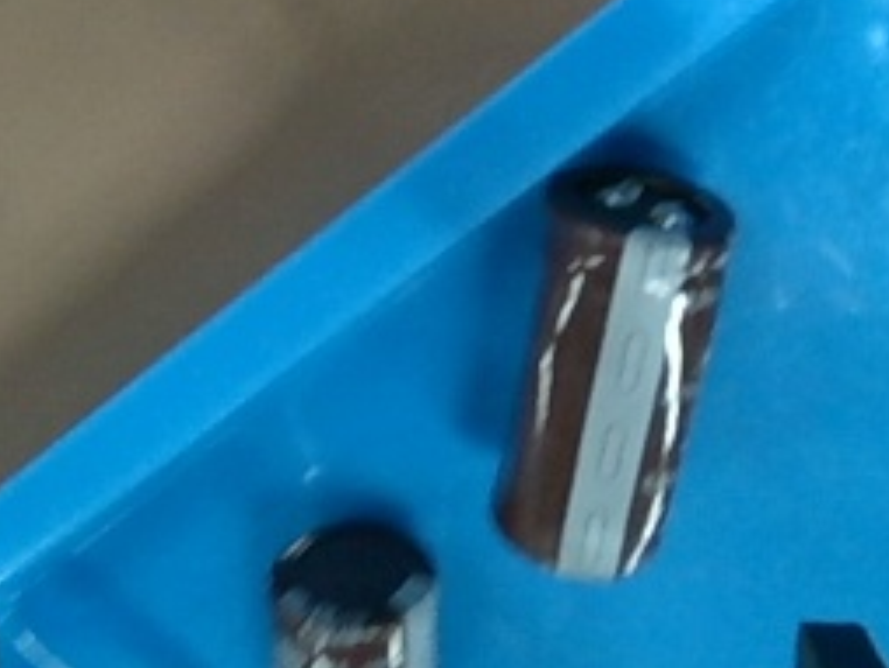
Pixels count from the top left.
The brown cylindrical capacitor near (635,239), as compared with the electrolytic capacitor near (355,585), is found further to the right in the image.
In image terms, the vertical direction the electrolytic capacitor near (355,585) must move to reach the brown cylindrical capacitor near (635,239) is up.
